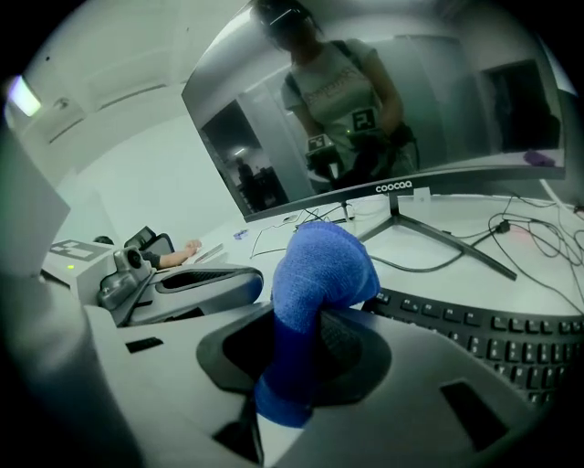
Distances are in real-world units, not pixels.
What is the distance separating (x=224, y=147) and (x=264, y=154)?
0.10 meters

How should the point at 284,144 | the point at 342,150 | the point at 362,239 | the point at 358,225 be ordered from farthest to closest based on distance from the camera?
the point at 358,225 > the point at 362,239 > the point at 284,144 > the point at 342,150

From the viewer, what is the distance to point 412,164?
11.9 cm

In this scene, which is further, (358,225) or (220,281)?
(358,225)

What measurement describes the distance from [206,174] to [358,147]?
7.386ft

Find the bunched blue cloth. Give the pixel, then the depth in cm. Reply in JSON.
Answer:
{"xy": [321, 266], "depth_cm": 9.1}

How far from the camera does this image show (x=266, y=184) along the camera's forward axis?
0.24 meters

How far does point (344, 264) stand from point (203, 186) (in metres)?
2.24

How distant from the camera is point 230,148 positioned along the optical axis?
8.77 inches

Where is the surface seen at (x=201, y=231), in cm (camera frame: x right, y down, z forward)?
(-134.7, -2.5, 174.9)

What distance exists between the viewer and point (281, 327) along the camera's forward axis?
0.265ft

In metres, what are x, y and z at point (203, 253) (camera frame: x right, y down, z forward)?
(-0.492, 0.108, 0.651)

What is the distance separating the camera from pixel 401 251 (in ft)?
0.59

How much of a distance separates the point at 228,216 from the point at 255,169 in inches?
78.63

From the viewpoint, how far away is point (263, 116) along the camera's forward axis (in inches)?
6.49

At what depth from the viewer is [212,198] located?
1.82 m

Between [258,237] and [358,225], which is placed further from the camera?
[258,237]

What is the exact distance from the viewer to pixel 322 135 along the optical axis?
0.15m
